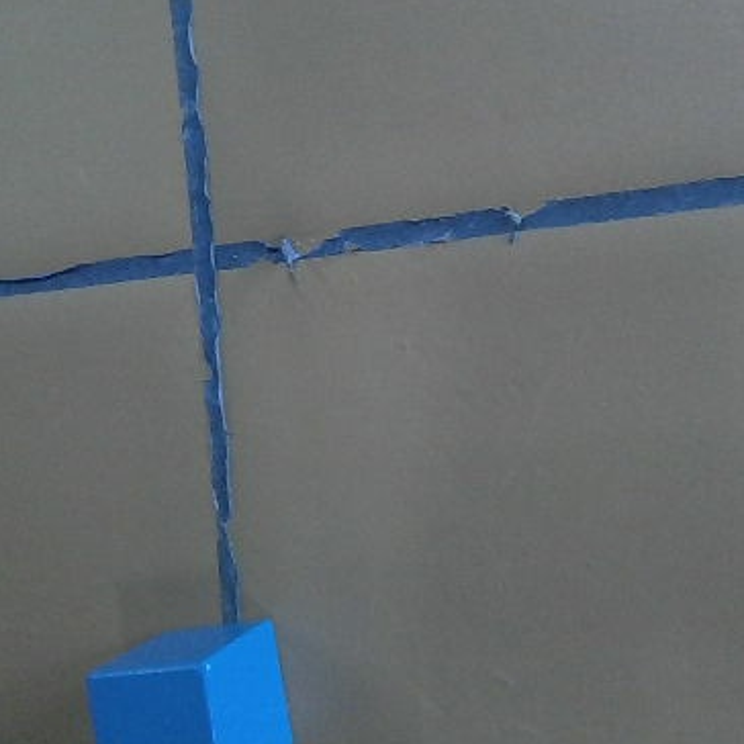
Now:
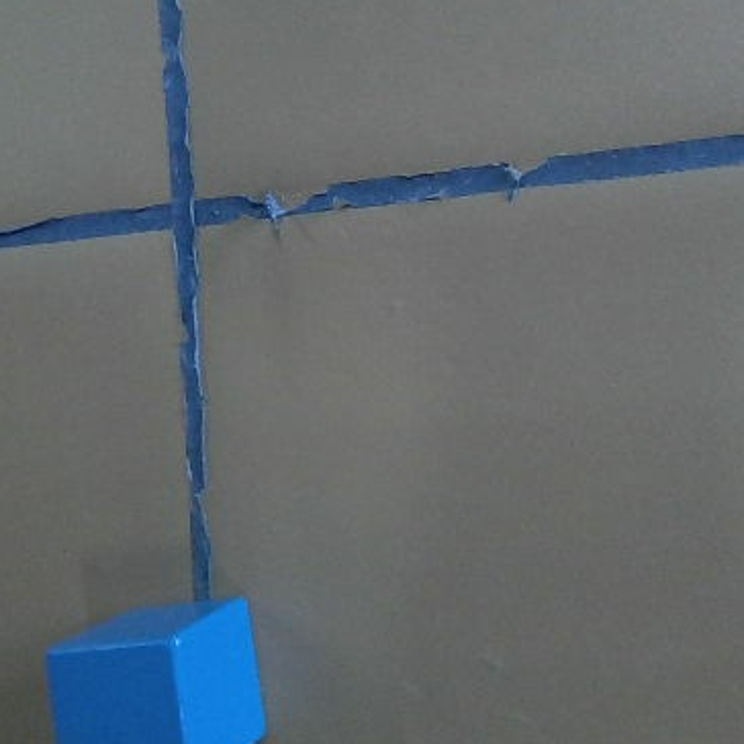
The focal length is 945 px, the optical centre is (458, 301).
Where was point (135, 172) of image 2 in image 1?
[158, 220]
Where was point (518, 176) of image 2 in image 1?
[518, 220]
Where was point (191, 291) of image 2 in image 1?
[213, 331]
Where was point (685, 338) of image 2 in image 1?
[680, 371]
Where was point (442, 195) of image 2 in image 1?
[447, 238]
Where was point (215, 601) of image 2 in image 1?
[243, 625]
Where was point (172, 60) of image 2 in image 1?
[190, 113]
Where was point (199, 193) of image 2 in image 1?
[218, 238]
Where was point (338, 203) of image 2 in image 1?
[349, 247]
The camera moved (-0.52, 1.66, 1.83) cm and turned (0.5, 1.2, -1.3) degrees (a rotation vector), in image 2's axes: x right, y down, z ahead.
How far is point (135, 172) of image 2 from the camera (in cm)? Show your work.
Match in image 1: (158, 220)
Lens distortion: small
Without the rotation = (158, 220) rotated by (-0.5, -1.2, 1.3) degrees = (138, 221)
Disparity in y = 221 - 172 = 49 px
Pixels from centre = 221 - 301 = -80 px
Depth = (focal length * move down - pixels from centre * move ahead) / disparity = (945 * 1.66 - (-80) * 1.83) / 49 = (1568.7 - (-146.4)) / 49 = 1715.1 / 49 = 35.0 cm
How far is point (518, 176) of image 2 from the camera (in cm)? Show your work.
Match in image 1: (518, 220)
Lens distortion: small
Without the rotation = (518, 220) rotated by (-0.5, -1.2, 1.3) degrees = (500, 230)
Disparity in y = 230 - 176 = 54 px
Pixels from centre = 230 - 301 = -71 px
Depth = (focal length * move down - pixels from centre * move ahead) / disparity = (945 * 1.66 - (-71) * 1.83) / 54 = (1568.7 - (-129.93)) / 54 = 1698.63 / 54 = 31.5 cm
